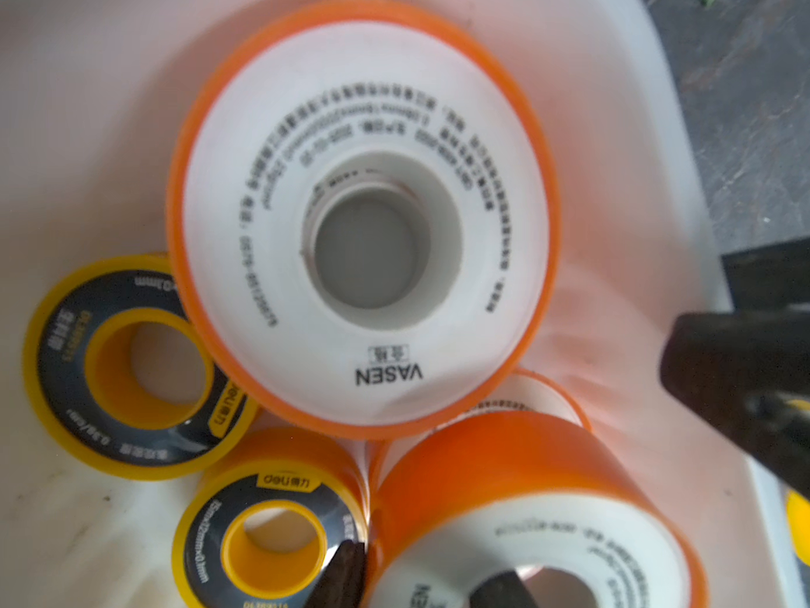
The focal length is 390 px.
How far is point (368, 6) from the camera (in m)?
0.063
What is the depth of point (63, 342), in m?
0.092
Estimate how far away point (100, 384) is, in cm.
9.7
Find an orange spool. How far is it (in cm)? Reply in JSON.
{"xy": [511, 493], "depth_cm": 7.0}
